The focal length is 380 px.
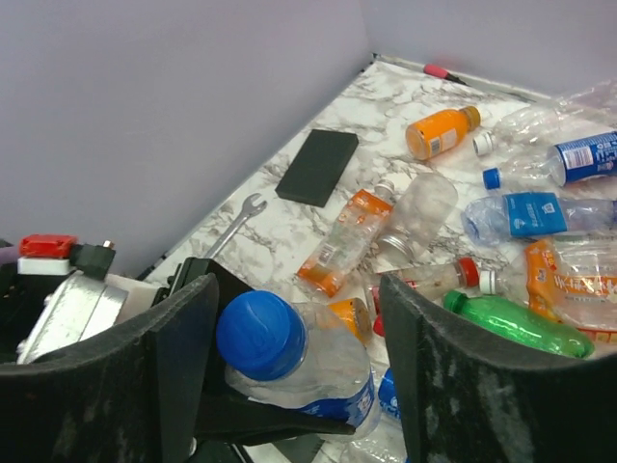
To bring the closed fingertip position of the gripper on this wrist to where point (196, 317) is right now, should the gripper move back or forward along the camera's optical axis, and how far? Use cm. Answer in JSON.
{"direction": "back", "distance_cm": 2.6}

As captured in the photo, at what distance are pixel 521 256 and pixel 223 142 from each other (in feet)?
1.841

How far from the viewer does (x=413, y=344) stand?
3.80 inches

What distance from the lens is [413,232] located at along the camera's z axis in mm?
584

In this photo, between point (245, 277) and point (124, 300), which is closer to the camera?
point (124, 300)

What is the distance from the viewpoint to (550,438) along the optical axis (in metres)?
0.046

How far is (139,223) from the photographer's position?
2.351 ft

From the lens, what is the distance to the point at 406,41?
31.16 inches

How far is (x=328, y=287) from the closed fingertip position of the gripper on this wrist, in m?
0.394

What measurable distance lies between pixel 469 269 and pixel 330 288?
0.188 m

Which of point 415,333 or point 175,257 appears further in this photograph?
point 175,257

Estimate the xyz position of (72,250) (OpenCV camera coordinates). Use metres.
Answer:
(-0.103, 0.007, 0.161)

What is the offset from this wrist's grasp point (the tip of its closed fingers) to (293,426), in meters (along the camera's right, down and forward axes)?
(-0.004, 0.088, 0.060)

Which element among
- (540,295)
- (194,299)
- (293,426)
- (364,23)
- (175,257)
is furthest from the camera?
(364,23)

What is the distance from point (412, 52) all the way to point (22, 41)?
2.243 feet

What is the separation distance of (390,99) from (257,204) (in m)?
0.342

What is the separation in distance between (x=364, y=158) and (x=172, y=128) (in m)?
0.351

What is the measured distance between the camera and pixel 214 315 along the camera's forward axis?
0.144m

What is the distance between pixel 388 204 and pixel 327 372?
1.361ft

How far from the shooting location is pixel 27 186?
0.565 m

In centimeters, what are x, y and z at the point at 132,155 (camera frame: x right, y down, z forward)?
(-30.8, -13.5, 64.6)

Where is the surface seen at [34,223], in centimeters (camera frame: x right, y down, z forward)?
(-44.3, -1.8, 59.7)

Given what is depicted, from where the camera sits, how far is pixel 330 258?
572 millimetres

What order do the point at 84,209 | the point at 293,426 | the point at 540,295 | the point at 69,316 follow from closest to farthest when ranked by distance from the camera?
the point at 69,316 → the point at 293,426 → the point at 540,295 → the point at 84,209

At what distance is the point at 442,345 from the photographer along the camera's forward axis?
78 millimetres

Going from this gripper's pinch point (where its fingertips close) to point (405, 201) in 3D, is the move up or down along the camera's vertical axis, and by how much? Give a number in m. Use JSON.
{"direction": "up", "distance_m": 0.073}

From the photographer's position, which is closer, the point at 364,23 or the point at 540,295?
the point at 540,295
